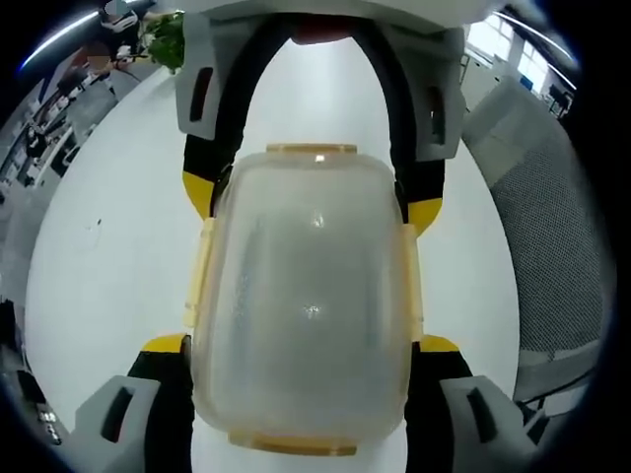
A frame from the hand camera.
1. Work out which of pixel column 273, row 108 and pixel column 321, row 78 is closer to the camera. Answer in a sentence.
Pixel column 273, row 108 sits closer.
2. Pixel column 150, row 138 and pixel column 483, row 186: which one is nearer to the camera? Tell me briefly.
Looks like pixel column 483, row 186.
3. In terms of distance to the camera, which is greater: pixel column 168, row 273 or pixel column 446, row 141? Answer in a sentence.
Pixel column 168, row 273 is the farther one.
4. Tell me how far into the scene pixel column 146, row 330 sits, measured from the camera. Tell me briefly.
Depth: 14.7 centimetres.
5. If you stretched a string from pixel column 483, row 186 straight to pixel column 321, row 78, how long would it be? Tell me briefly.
About 35.1 centimetres.
